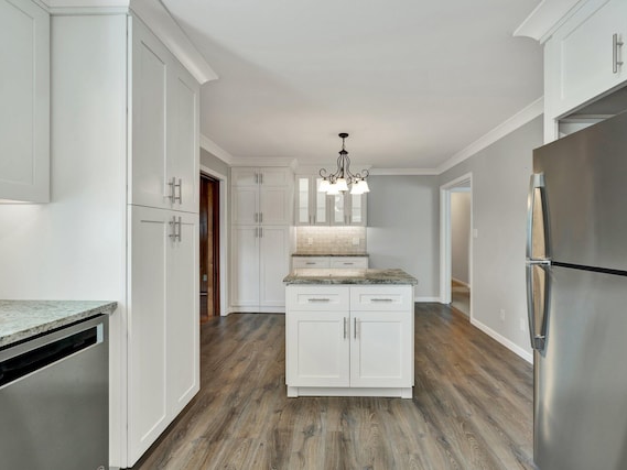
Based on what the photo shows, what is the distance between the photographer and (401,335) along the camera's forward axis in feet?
8.95

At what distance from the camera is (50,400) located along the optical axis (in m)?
1.44

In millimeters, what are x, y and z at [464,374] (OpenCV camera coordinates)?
(1310, 1212, 3206)

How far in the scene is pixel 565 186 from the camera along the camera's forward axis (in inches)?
53.5

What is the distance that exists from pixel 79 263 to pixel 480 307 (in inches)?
170

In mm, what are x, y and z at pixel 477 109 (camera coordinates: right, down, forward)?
(1512, -1155, 3396)

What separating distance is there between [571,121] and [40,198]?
102 inches

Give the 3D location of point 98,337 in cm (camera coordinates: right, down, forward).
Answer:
(-96, 46, 173)

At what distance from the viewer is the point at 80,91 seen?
1838mm

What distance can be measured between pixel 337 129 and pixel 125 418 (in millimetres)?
3235

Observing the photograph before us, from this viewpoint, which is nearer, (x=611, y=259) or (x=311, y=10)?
(x=611, y=259)

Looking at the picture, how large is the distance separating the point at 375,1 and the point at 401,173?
4754 mm

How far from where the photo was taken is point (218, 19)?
2.06m

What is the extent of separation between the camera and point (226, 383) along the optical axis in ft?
10.1

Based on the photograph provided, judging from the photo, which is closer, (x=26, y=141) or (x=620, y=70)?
(x=620, y=70)

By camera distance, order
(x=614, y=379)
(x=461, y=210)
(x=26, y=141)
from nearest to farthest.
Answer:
(x=614, y=379) < (x=26, y=141) < (x=461, y=210)

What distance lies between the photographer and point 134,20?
1851 millimetres

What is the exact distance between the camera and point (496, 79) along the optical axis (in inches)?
109

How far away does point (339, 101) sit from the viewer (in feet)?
10.6

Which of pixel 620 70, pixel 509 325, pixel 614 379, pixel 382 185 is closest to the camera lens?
pixel 614 379

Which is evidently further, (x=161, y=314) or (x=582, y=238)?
(x=161, y=314)

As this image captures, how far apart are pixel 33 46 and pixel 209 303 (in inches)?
168

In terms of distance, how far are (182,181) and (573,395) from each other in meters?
2.26
